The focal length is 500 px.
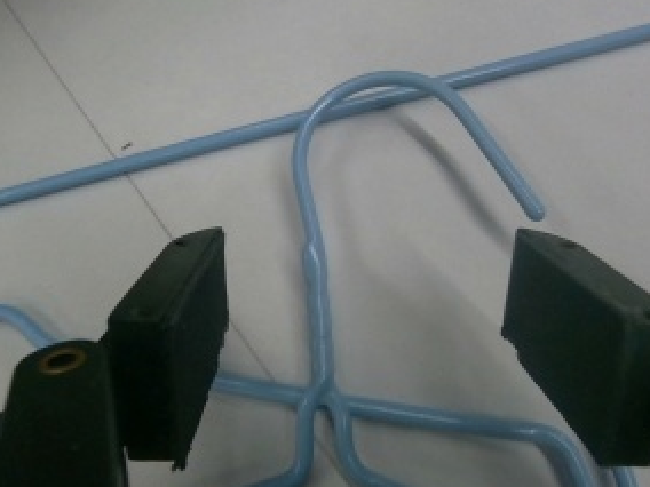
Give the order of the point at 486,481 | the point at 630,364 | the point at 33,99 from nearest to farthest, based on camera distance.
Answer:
the point at 630,364
the point at 486,481
the point at 33,99

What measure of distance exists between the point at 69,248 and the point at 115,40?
7.3cm

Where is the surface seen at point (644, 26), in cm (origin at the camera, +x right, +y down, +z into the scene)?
(9.8, -6.7, 15.1)

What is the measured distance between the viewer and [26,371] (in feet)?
0.208

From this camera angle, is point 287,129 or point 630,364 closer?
point 630,364

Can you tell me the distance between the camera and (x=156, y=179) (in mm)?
146

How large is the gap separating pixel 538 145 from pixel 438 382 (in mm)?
73

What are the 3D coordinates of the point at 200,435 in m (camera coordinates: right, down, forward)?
(-0.031, 0.048, 0.123)

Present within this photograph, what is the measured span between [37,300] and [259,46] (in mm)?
101

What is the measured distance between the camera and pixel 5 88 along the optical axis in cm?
16.0

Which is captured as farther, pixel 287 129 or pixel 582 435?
pixel 287 129

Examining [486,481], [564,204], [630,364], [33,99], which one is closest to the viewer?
[630,364]

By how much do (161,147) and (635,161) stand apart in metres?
0.136

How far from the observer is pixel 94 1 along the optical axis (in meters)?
0.169

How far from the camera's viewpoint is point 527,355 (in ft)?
0.297

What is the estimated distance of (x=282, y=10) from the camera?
16.3cm

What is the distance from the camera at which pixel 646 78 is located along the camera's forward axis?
0.481 ft

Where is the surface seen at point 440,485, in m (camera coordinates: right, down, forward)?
(0.027, 0.057, 0.116)

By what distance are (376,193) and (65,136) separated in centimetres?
9.8

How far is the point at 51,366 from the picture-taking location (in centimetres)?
6.5

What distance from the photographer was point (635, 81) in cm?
14.7

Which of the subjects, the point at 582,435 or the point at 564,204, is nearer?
the point at 582,435

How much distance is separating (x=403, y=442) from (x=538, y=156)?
0.086 meters
